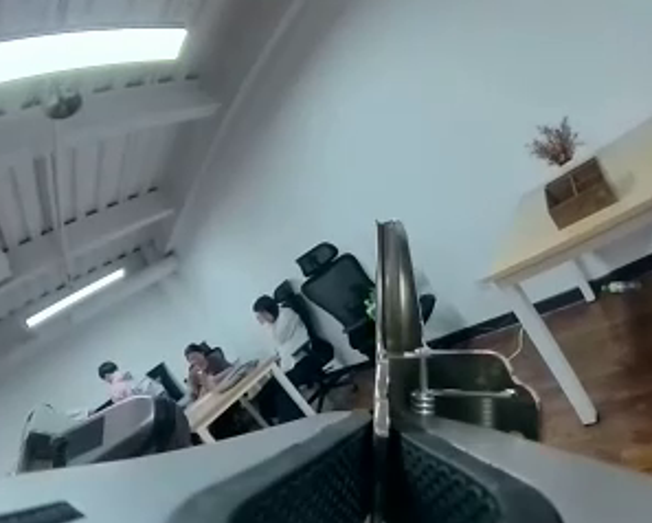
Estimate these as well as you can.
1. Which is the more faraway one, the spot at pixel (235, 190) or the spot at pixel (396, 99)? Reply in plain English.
The spot at pixel (235, 190), it's more distant.
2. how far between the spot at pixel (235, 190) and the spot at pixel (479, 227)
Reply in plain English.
216 centimetres or so.
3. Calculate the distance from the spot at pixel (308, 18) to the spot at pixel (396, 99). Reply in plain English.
roughly 82 centimetres
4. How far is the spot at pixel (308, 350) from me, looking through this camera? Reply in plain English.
Roughly 278 centimetres from the viewpoint.
